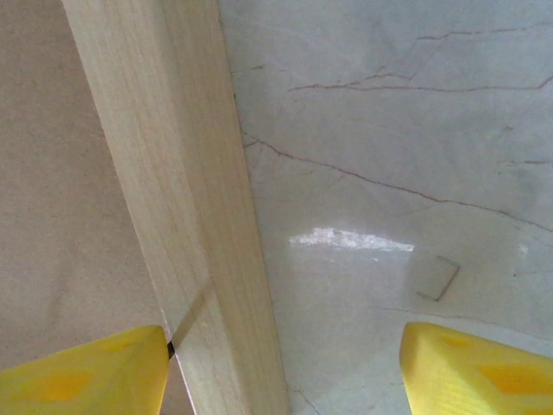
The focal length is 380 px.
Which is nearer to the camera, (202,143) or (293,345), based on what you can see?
(202,143)

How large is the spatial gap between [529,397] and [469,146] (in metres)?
0.047

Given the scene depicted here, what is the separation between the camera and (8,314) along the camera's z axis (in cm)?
16.4

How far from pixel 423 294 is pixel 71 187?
11.3cm

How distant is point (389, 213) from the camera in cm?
9.2

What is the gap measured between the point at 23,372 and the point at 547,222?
10.8 centimetres

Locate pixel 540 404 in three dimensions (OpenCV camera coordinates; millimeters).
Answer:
(40, 30, 59)

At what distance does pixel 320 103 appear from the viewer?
85 mm

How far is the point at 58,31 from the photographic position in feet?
0.339

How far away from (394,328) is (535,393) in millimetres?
43

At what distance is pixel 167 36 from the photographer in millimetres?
66

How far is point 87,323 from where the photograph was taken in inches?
5.91

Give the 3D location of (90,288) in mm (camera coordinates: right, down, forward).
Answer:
(-69, 30, 141)

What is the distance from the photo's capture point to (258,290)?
10.5 centimetres

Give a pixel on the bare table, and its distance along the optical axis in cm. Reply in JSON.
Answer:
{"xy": [406, 112], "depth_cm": 8.0}

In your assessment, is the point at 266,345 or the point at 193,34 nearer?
the point at 193,34

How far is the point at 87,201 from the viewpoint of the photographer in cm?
12.5
